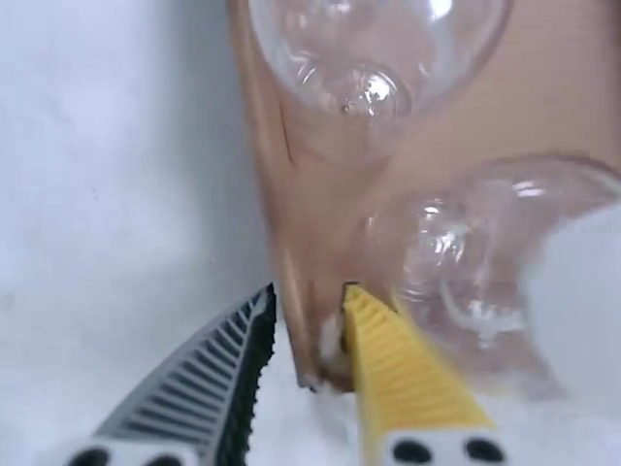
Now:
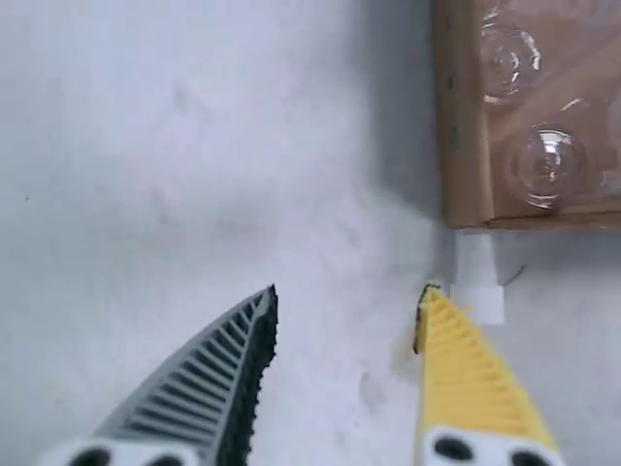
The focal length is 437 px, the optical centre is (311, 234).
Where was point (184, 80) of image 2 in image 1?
out of view
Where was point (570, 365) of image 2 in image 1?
out of view
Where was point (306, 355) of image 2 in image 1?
out of view
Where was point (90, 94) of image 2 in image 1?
out of view
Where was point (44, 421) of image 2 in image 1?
out of view
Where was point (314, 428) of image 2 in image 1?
out of view
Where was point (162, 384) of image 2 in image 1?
on the gripper
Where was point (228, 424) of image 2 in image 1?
on the gripper
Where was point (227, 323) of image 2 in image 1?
on the gripper
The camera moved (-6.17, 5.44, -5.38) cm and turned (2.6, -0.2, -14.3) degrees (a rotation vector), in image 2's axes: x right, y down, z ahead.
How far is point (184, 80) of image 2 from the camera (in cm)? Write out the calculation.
Match in image 1: out of view, so can't triangulate
Estimated depth ≈ 21.7 cm
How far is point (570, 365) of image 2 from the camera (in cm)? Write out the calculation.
Match in image 1: out of view, so can't triangulate
Estimated depth ≈ 20.4 cm
